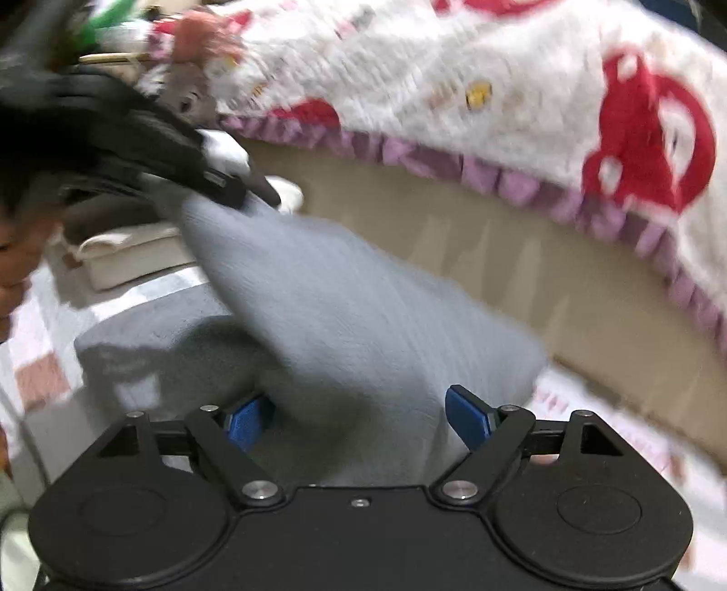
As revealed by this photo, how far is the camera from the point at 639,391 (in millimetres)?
355

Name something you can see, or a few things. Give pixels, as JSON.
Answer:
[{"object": "grey knit garment", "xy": [346, 291]}]

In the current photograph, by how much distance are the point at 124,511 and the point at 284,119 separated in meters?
0.643

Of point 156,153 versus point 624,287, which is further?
point 624,287

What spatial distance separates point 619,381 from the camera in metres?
0.373

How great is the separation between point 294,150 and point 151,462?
2.036 feet

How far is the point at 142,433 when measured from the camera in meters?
0.070

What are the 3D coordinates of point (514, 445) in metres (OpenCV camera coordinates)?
(0.038, 0.032, 0.071)

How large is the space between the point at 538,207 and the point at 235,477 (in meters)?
0.441

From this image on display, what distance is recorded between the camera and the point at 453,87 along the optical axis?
1.230 ft

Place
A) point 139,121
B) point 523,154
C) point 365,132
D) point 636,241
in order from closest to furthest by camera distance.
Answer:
1. point 139,121
2. point 636,241
3. point 523,154
4. point 365,132

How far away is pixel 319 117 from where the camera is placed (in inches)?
19.86

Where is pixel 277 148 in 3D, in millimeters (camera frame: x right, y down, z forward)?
(-158, -322, 596)

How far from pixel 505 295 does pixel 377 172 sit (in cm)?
27.2

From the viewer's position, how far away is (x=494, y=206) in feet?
1.381

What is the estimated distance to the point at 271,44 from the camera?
0.514m

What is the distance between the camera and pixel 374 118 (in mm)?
450

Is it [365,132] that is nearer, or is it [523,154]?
[523,154]
